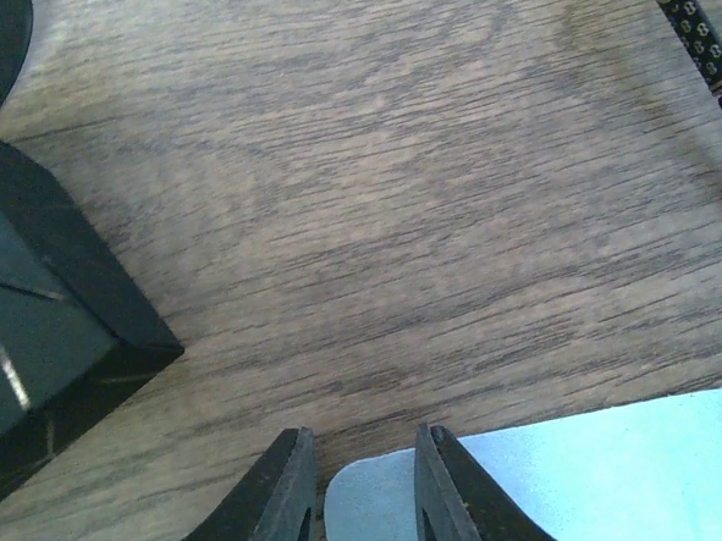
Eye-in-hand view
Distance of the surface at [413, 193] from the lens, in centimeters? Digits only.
10.8
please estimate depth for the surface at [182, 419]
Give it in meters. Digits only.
0.099
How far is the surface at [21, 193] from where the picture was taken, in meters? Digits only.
0.082
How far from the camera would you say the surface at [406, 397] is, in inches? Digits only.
3.9
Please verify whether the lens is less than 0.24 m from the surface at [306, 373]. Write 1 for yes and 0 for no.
1
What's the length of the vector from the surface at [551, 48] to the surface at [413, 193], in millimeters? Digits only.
50
